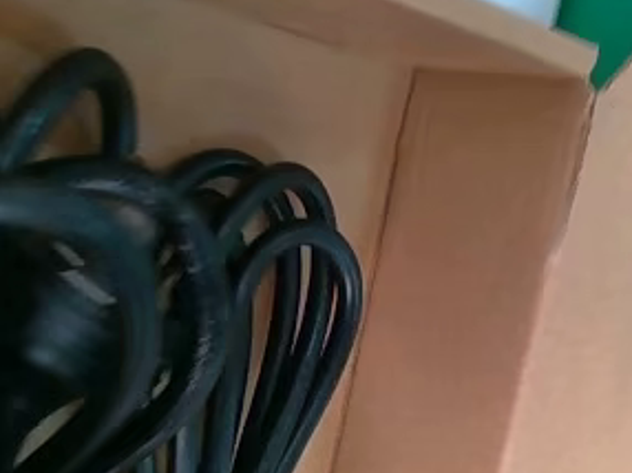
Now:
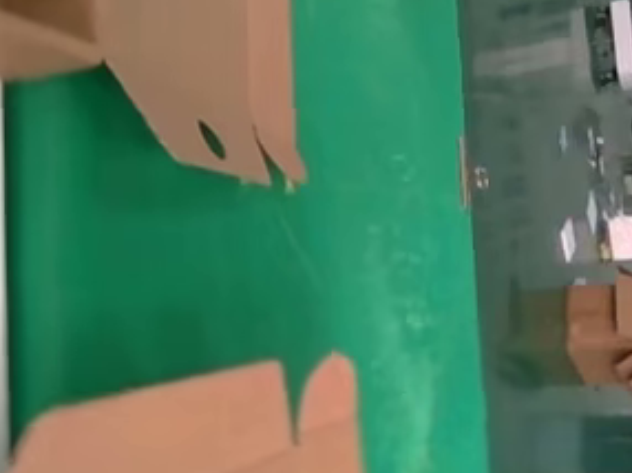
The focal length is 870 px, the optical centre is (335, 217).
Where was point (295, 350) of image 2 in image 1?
out of view
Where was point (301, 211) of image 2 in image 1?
out of view
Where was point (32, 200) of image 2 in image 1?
out of view
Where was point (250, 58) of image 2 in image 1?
out of view
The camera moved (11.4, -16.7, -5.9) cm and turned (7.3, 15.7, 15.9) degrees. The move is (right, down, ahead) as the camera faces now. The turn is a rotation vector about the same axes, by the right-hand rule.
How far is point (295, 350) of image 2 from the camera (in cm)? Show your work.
Same point in image 1: out of view, so can't triangulate
Depth by eye ≈ 56.4 cm
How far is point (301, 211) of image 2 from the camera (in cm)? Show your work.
Same point in image 1: out of view, so can't triangulate
Depth by eye ≈ 59.1 cm
